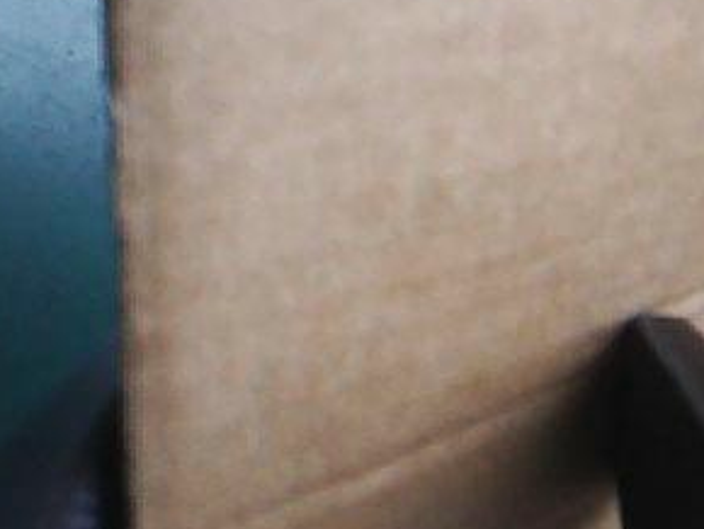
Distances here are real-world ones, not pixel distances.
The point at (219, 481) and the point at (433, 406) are 2cm apart.
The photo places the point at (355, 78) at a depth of 8cm.
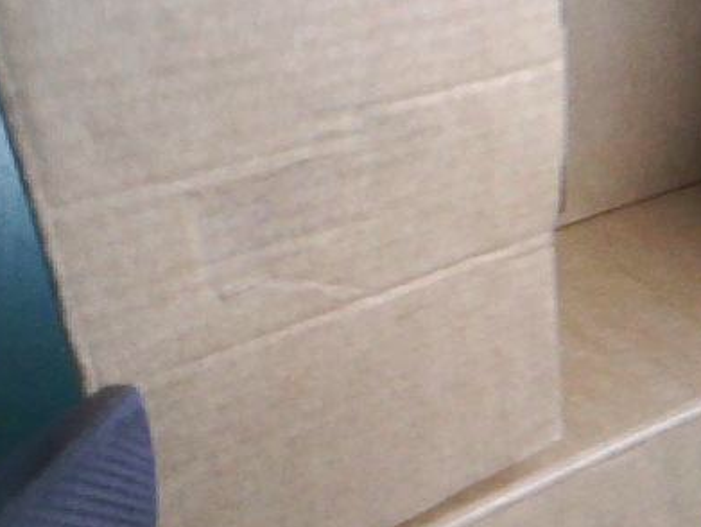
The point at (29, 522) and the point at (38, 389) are 28cm apart.
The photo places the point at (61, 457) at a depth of 10cm.
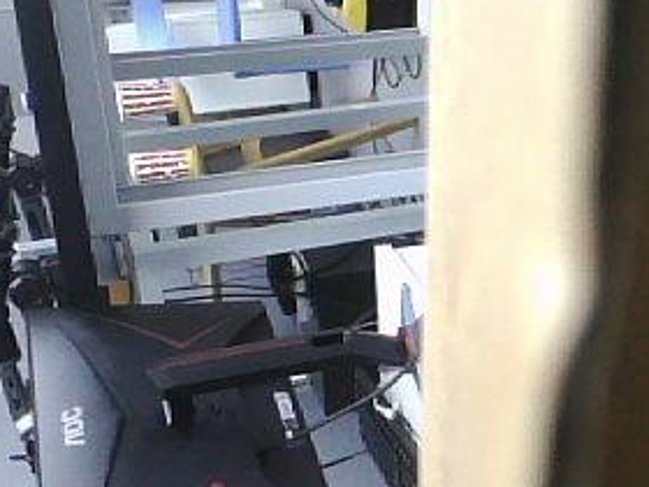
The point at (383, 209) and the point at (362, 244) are 18cm apart.
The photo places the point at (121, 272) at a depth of 213cm.
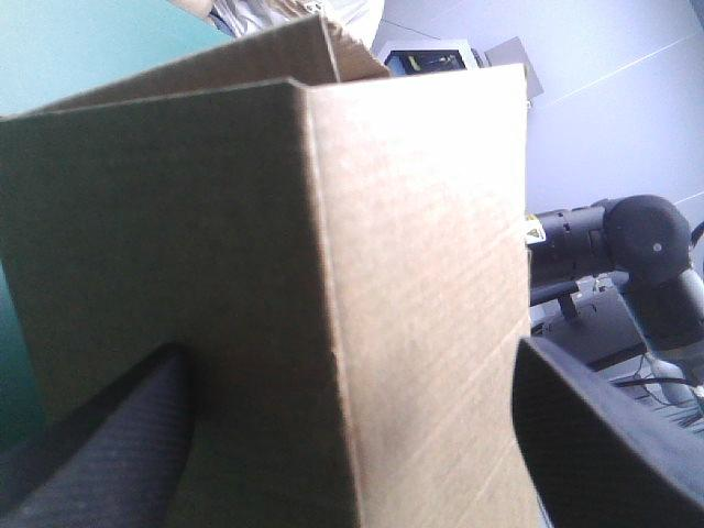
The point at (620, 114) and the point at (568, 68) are 27cm apart.
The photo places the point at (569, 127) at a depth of 206cm.
